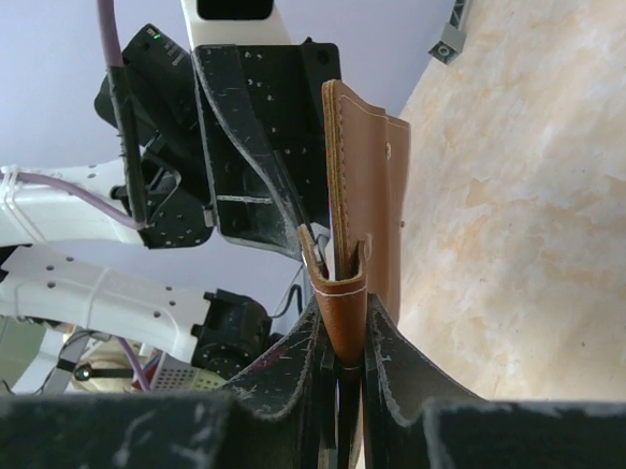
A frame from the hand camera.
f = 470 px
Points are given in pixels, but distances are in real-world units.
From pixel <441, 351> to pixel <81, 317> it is 0.357 metres.
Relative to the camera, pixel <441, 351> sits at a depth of 0.345 metres.
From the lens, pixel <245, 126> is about 0.222 metres away.
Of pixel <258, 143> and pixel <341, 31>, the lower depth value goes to pixel <258, 143>.
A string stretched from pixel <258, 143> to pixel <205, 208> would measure 0.160 metres.
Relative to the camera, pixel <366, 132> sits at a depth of 0.127 metres.
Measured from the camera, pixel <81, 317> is 0.486 metres away.
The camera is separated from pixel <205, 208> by 0.365 metres.
